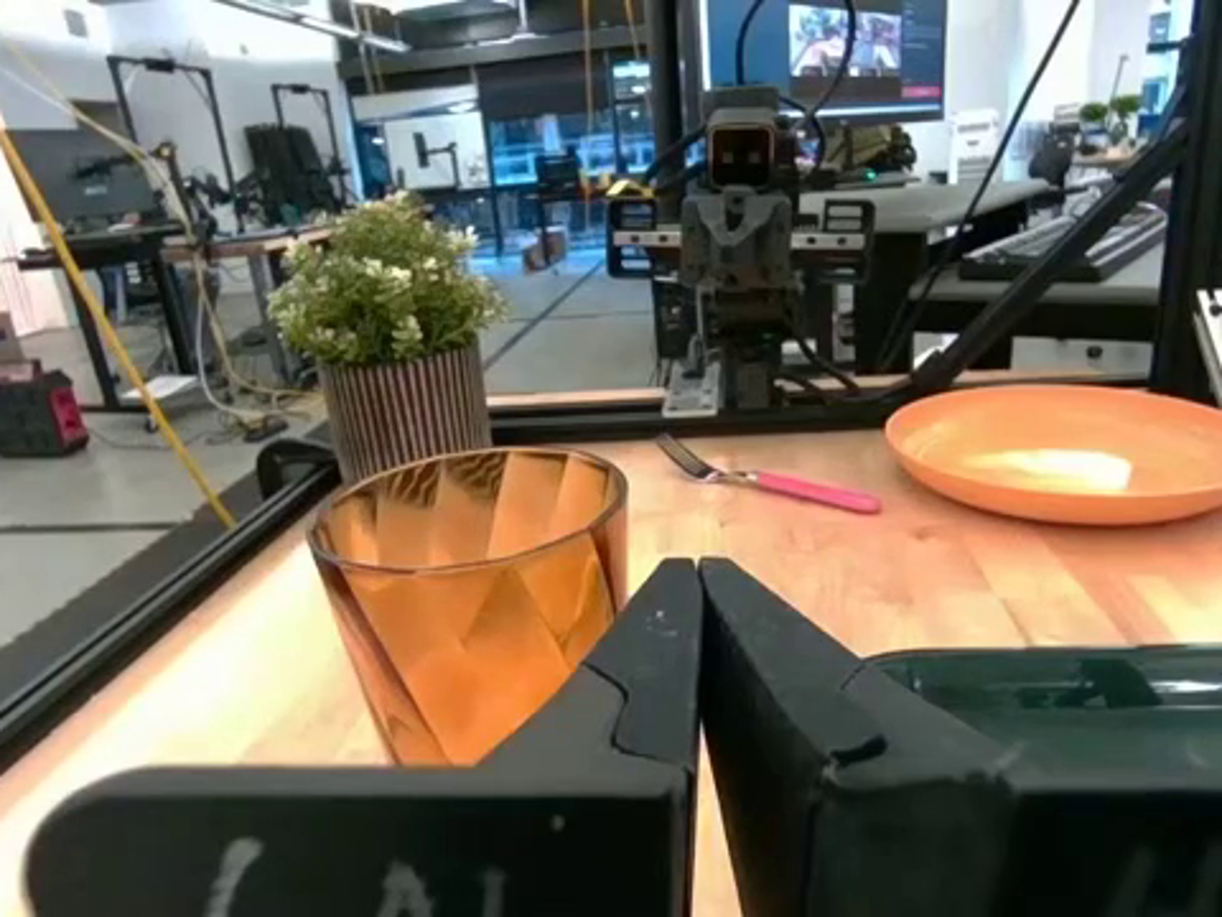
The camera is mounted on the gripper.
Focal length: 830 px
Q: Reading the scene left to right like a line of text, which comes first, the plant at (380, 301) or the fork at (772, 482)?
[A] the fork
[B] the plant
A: B
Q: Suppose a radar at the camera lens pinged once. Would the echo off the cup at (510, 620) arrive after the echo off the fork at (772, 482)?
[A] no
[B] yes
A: A
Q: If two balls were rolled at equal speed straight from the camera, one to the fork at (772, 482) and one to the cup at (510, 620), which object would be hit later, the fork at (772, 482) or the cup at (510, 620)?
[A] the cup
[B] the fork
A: B
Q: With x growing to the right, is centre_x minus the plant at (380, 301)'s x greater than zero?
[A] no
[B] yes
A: B
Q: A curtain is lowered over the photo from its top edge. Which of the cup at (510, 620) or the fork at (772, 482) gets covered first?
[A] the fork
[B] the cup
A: A
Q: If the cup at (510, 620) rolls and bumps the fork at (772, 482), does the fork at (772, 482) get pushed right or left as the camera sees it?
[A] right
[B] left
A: A
